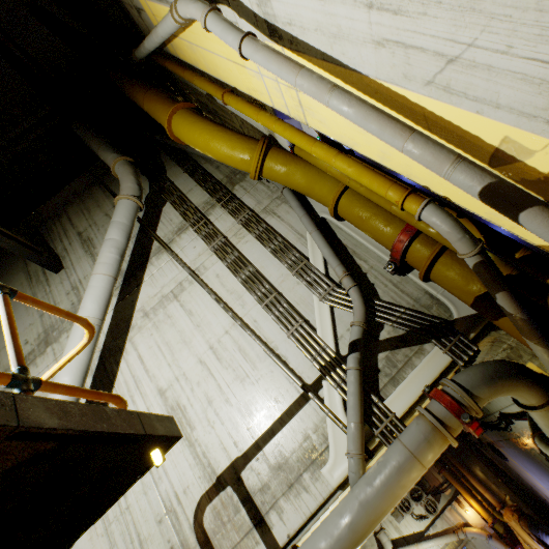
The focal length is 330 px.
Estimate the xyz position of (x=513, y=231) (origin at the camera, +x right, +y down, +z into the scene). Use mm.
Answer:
(2620, -476, 3442)

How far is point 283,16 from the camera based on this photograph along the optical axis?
12.5ft

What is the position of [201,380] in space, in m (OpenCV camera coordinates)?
(-1.39, 2.02, 6.64)

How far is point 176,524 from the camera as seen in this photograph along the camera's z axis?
568 centimetres

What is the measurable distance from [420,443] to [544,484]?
10.8 meters

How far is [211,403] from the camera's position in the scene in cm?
636

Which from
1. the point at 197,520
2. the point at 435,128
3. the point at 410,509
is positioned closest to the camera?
the point at 435,128

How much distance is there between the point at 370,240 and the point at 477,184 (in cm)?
387

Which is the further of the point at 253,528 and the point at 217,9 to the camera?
the point at 253,528

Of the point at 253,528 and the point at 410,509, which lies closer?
the point at 253,528

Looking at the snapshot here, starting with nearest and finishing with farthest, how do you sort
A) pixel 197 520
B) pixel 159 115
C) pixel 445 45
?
pixel 445 45 < pixel 197 520 < pixel 159 115

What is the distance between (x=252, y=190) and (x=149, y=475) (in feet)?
20.9

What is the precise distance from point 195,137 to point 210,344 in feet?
14.4

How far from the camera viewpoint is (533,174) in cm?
273

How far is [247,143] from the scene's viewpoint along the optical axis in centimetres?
683

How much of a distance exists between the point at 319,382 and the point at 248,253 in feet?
10.8

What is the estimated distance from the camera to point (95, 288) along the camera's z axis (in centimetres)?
697

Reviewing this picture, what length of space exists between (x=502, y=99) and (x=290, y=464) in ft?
18.1

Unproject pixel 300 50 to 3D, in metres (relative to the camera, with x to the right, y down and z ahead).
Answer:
(0.34, -2.87, 4.04)

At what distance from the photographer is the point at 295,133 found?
17.2ft

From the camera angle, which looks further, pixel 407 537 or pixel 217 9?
pixel 407 537

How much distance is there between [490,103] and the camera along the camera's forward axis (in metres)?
2.56

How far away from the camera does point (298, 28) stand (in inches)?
148
